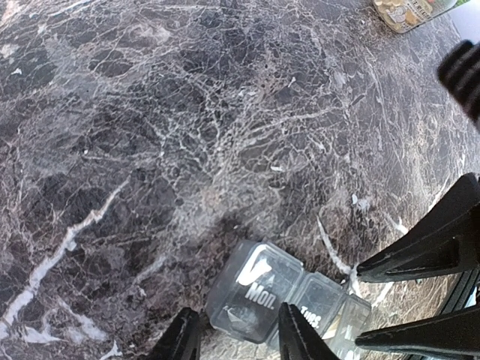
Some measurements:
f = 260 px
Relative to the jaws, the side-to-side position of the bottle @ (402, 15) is 14.5 centimeters to the right.
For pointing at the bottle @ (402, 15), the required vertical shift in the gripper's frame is up.
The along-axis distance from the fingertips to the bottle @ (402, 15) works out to 14.3 centimeters.
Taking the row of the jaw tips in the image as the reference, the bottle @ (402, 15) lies above it.
